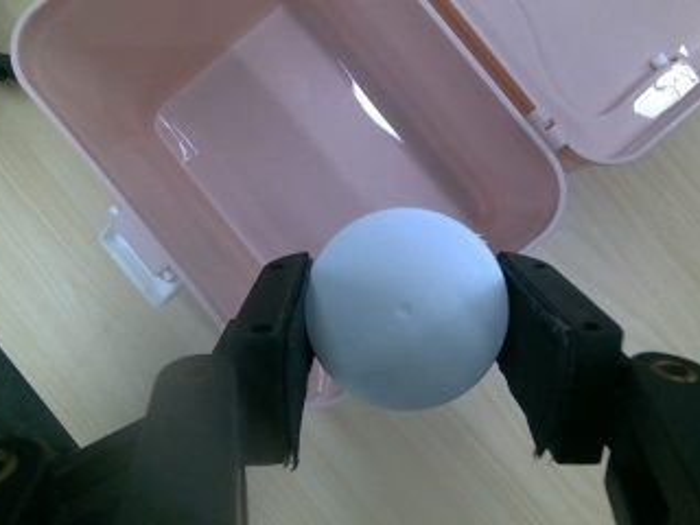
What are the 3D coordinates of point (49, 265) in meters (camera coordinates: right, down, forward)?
(-0.213, 0.002, 0.340)

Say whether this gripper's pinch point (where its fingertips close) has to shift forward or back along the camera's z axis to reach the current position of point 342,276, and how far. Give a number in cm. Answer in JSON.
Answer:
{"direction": "back", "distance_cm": 2.4}

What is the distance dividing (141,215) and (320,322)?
0.504 ft

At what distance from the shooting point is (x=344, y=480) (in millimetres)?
341

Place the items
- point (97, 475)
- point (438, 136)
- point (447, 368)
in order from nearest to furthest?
point (97, 475)
point (447, 368)
point (438, 136)

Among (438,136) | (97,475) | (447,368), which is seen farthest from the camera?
(438,136)

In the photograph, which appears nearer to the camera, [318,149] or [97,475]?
[97,475]

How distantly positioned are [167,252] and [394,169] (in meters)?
0.17

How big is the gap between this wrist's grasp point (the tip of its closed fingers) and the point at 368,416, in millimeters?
248

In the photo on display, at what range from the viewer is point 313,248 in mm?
333

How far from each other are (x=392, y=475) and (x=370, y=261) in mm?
296

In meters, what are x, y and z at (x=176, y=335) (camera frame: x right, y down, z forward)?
(-0.123, 0.052, 0.338)

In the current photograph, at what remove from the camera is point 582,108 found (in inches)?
8.85

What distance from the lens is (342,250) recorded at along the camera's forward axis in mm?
90

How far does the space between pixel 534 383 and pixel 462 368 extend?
1.2 cm

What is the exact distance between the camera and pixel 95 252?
1.110ft

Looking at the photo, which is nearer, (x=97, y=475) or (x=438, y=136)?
(x=97, y=475)

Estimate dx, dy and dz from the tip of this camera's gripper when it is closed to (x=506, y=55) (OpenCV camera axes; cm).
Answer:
(6.1, -10.2, 10.5)

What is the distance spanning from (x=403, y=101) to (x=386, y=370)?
27.4 cm

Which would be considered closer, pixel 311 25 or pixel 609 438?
pixel 609 438

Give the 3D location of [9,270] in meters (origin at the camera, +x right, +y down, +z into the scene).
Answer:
(-0.242, 0.005, 0.341)

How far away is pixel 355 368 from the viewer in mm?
86

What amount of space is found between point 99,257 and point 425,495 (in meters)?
0.29

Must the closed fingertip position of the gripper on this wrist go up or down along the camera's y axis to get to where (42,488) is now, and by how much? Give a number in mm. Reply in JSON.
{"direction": "down", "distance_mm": 19}

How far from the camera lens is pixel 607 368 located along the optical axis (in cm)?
6.9

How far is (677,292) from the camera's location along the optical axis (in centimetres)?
32.6

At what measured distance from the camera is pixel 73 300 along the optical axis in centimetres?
34.0
